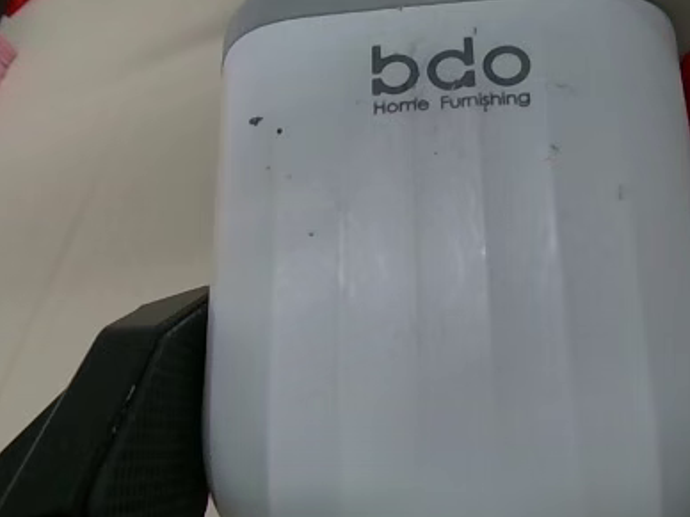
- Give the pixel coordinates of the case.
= (463, 285)
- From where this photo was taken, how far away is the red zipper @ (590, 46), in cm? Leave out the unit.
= no red zipper in view
